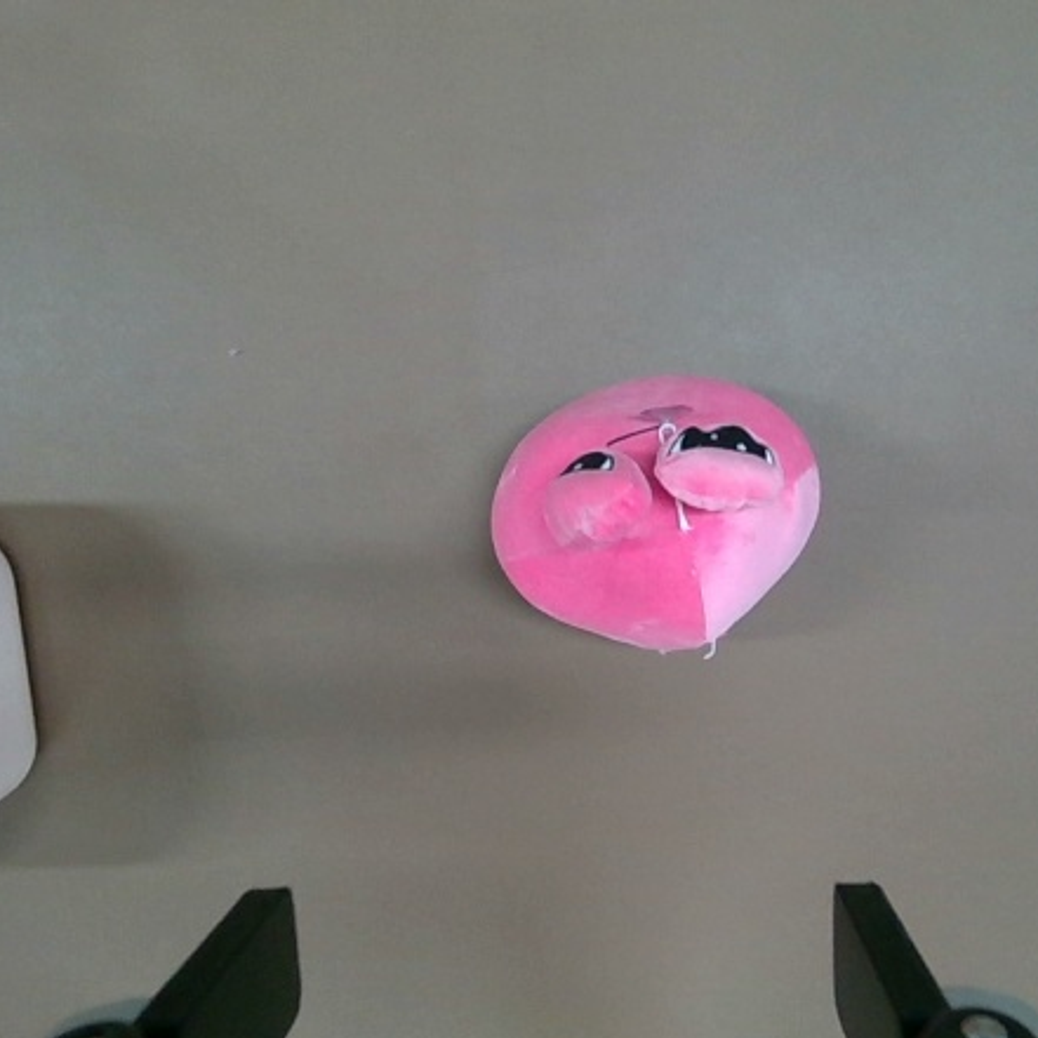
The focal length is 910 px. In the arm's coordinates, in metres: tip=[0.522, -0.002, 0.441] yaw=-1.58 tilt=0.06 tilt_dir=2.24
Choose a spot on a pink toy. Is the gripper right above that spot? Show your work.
Pink toy: at (655, 504)
Where the gripper would land: (625, 594)
Offset right in the image ≈ 0.016 m
Offset up in the image ≈ 0.047 m
Image right, in the arm's axes = (cos(yaw), sin(yaw)) = (cos(-1.58), sin(-1.58)) = (-0.009, -1.000)
Image up, in the arm's axes = (-sin(yaw), cos(yaw)) = (1.000, -0.009)
Move = offset right × image right + offset up × image up = 0.016 × (-0.009, -1.000) + 0.047 × (1.000, -0.009) = (0.047, -0.016) m
New position = tip + move = (0.522, -0.002) + (0.047, -0.016) = (0.569, -0.018) m
Distance to move = √(0.047² + (-0.016)²) = 0.050 m
Lined up (within 0.02 m)? 0.050 ≥ 0.02, so no
